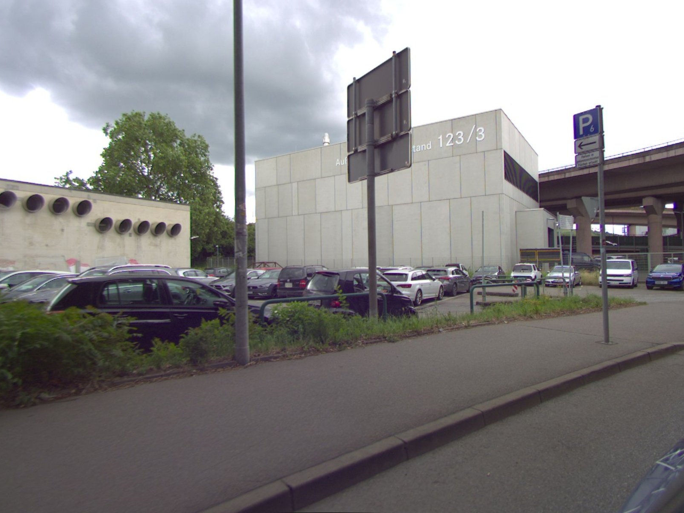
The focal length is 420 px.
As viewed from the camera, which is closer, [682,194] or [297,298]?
[297,298]

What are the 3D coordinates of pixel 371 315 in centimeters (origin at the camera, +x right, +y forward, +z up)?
(54, 787, -105)

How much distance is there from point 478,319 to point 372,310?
2.40 meters

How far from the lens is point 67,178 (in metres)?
44.7

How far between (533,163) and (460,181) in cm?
1784

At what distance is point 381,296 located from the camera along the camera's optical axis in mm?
9493

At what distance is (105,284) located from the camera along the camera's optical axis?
6.39m

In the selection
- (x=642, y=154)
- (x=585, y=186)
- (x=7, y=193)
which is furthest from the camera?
(x=585, y=186)

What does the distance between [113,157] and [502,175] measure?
4112 cm

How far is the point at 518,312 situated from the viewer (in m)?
9.82

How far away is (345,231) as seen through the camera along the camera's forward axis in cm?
5253

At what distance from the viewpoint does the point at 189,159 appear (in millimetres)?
46821

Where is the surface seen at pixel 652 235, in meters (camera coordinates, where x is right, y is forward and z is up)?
(52.97, 74.21, 3.43)

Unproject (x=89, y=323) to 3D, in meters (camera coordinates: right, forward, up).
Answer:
(-2.88, 4.75, -0.73)

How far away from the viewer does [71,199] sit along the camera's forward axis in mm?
28371

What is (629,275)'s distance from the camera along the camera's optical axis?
91.4 feet

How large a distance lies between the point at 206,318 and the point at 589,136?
692 centimetres

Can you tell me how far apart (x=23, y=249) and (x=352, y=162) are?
26.3 meters

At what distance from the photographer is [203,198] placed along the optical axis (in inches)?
1898

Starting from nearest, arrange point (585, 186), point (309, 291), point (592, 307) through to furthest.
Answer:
point (309, 291) < point (592, 307) < point (585, 186)

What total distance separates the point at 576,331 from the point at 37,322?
8102 millimetres

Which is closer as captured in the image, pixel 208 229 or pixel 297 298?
pixel 297 298

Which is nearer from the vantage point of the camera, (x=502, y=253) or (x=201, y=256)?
(x=502, y=253)
